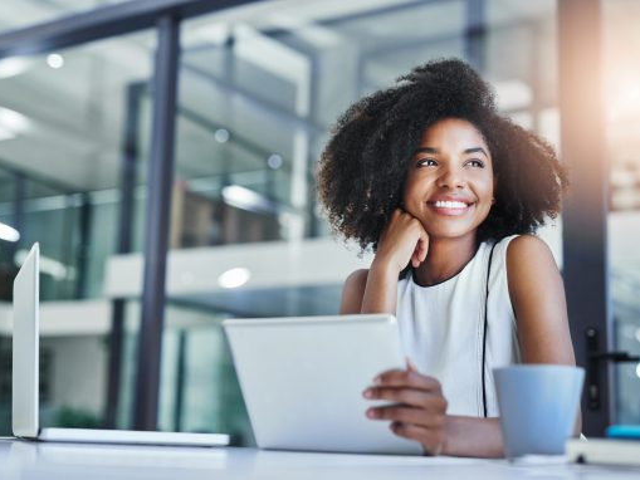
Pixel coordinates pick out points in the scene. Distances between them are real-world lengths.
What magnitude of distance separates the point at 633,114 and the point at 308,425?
218 cm

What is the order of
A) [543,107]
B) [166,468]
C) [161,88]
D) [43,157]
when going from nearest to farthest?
1. [166,468]
2. [543,107]
3. [161,88]
4. [43,157]

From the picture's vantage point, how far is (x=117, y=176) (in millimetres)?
4425

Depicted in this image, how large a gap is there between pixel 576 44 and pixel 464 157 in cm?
127

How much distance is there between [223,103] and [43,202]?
101 centimetres

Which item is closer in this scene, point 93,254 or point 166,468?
point 166,468

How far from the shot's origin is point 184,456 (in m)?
1.10

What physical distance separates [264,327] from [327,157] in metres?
1.03

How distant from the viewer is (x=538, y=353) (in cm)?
156

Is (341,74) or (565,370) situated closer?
(565,370)

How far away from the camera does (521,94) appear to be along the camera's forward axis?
341 cm

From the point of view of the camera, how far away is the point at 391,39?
402 centimetres

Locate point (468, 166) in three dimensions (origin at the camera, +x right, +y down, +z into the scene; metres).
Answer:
(0.30, -0.15, 1.85)

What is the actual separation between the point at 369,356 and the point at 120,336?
3.41 meters

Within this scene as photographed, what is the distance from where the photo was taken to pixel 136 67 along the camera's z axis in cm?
436

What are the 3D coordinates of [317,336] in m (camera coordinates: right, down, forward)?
(0.00, 0.12, 1.13)

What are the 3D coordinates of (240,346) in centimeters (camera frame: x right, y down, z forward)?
(-10, 14, 120)

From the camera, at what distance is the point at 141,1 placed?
387 centimetres

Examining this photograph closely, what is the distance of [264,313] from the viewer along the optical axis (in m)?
4.26

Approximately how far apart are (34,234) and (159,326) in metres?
1.15

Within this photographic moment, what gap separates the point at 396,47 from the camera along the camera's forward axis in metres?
4.01

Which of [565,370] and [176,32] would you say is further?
[176,32]

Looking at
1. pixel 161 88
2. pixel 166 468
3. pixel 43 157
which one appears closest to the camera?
pixel 166 468
